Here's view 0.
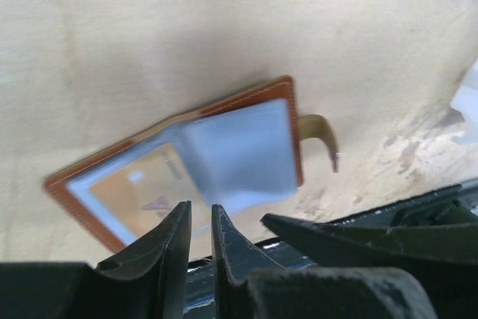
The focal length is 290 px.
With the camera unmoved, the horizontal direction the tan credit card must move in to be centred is right.
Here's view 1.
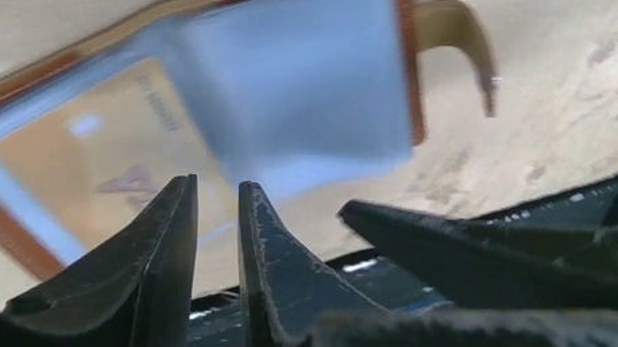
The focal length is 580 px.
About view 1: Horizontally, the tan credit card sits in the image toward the left.
